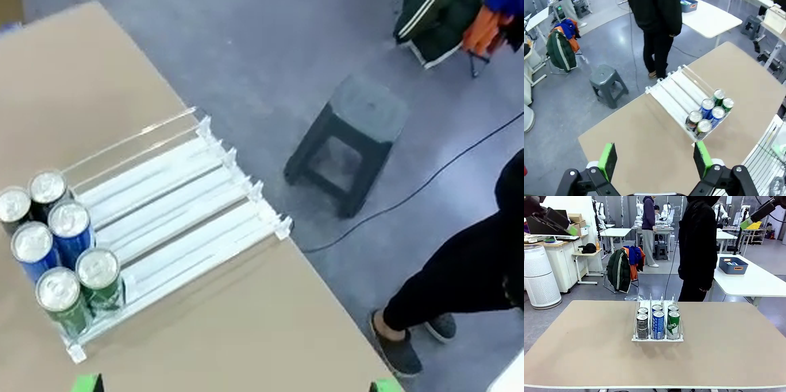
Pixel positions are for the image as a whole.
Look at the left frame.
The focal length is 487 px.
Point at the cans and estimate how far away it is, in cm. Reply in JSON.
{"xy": [52, 256], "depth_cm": 57.7}
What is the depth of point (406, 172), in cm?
200.6
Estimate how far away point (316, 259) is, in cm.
177.3
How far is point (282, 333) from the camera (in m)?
0.70
